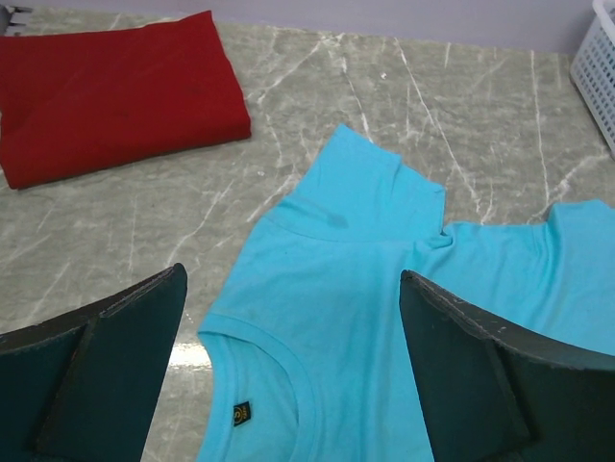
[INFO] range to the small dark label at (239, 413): 32.9 cm.
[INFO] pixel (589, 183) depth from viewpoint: 51.3 cm.
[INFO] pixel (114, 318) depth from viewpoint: 9.5 cm.
